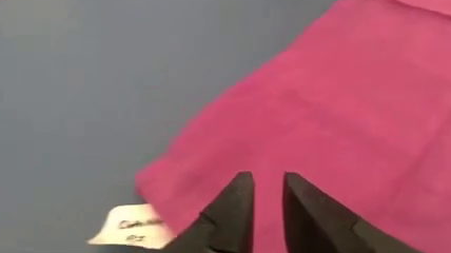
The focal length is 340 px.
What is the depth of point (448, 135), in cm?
18.6
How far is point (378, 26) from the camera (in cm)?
25.0
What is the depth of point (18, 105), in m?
0.253
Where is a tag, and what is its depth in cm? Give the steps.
Position in the image: (134, 228)
Endpoints: (130, 244), (133, 204)
Size in the image = √((133 − 130)² + (244 − 204)²) = 40 px
Actual size ≈ 2.1 cm
Distance from the camera = focal length × actual size / size in the image = 340 × 2.1 / 40 = 17.9 cm
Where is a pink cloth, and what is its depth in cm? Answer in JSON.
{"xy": [408, 106], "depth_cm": 20.1}
